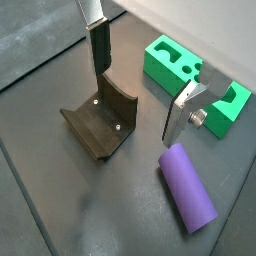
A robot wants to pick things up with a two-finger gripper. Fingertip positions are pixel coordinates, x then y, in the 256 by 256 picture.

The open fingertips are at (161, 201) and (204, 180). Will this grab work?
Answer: Yes

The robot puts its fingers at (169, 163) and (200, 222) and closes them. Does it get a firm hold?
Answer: No

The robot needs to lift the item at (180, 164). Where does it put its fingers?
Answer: [[163, 199], [201, 178]]

